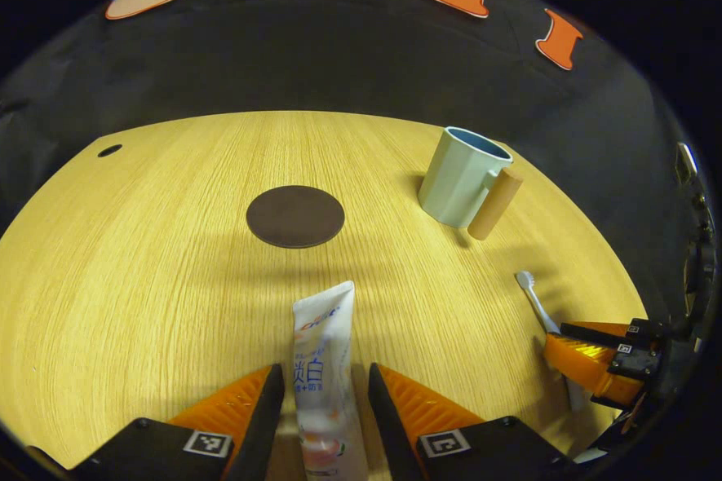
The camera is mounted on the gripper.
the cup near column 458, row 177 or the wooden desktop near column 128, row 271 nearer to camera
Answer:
The wooden desktop
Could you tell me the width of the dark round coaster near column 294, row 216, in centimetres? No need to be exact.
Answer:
~9 cm
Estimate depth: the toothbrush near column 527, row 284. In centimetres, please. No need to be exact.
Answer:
~19 cm
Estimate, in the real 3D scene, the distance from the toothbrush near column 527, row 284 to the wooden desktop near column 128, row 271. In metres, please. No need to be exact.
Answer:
~0.35 m
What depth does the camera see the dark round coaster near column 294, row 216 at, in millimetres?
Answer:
~220 mm
